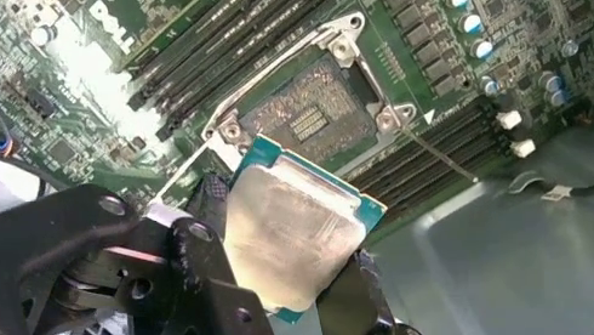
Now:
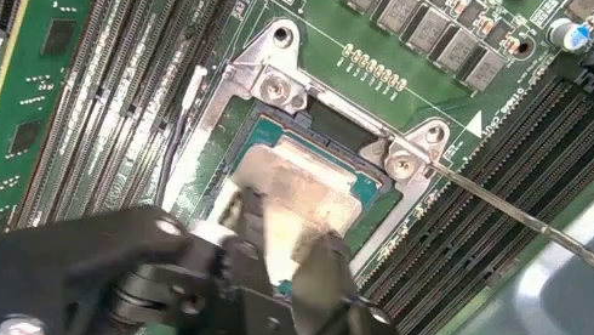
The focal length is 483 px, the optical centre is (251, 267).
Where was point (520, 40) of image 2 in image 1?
[466, 79]
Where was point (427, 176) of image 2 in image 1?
[395, 134]
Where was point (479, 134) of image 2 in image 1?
[429, 122]
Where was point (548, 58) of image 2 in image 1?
[475, 94]
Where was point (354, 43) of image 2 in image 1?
[388, 42]
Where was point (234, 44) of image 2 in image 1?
[329, 14]
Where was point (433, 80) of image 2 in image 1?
[418, 81]
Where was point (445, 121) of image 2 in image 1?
[415, 107]
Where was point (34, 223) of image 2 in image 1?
[156, 69]
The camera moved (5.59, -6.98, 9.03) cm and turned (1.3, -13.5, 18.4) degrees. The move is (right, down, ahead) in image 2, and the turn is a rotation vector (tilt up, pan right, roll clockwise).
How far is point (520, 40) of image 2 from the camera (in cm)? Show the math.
Same point in image 1: (466, 79)
Lens distortion: small
With the camera's turn undone = (466, 79) rotated by (-1.3, 13.5, -18.4) degrees = (533, -16)
Shift in y = -16 - 40 = -56 px
Pixels from centre = -16 - 267 = -283 px
Depth = (focal length * move down - pixels from centre * move ahead) / shift = (483 * (-6.98) - (-283) * 9.03) / (-56) = (-3371.34 - (-2555.49)) / (-56) = -815.85 / (-56) = 14.6 cm
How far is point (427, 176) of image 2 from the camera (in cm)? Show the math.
Same point in image 1: (395, 134)
Lens distortion: small
With the camera's turn undone = (395, 134) rotated by (-1.3, 13.5, -18.4) degrees = (472, 73)
Shift in y = 73 - 176 = -103 px
Pixels from centre = 73 - 267 = -194 px
Depth = (focal length * move down - pixels from centre * move ahead) / shift = (483 * (-6.98) - (-194) * 9.03) / (-103) = (-3371.34 - (-1751.82)) / (-103) = -1619.52 / (-103) = 15.7 cm
